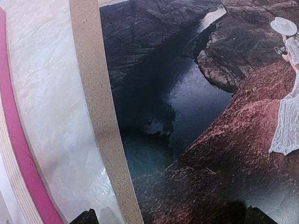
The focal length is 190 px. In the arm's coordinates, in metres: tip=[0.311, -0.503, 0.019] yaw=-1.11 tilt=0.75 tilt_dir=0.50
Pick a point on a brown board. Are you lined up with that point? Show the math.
Brown board: pixel (97, 106)
Going straight down, the gripper lands at: (170, 219)
Error right in the picture ≈ -0.048 m
Error up in the picture ≈ 0.072 m
Picture right, in the arm's axes = (cos(yaw), sin(yaw)) = (cos(-1.11), sin(-1.11)) = (0.445, -0.896)
Picture up, in the arm's axes = (-sin(yaw), cos(yaw)) = (0.896, 0.445)
Move = error right × picture right + error up × picture up = -0.048 × (0.445, -0.896) + 0.072 × (0.896, 0.445) = (0.043, 0.075) m
Goal = tip + move = (0.311, -0.503) + (0.043, 0.075) = (0.354, -0.428) m
Length of the move = √(0.043² + 0.075²) = 0.086 m
Lined up (within 0.02 m)? 0.086 ≥ 0.02, so no
